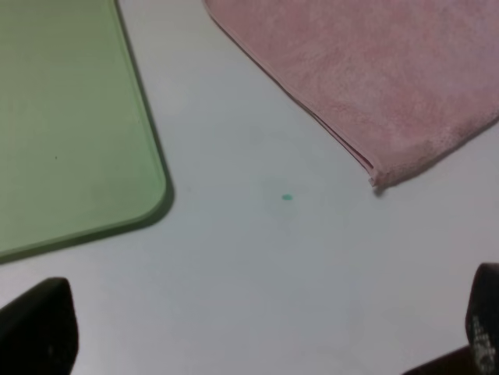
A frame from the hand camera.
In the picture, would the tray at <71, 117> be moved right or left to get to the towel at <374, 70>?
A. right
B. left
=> A. right
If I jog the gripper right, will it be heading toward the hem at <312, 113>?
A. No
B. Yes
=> B. Yes
